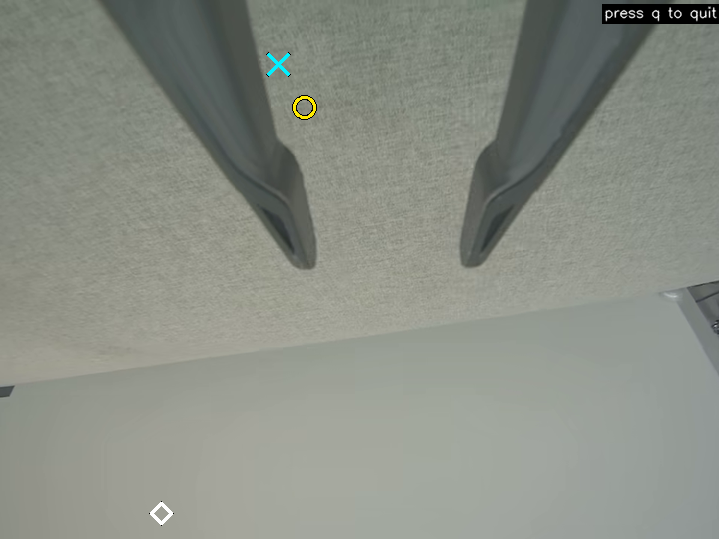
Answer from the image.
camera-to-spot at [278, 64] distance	0.14 m
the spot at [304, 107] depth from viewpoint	0.16 m
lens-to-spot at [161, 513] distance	0.49 m
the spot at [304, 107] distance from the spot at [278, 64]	0.02 m
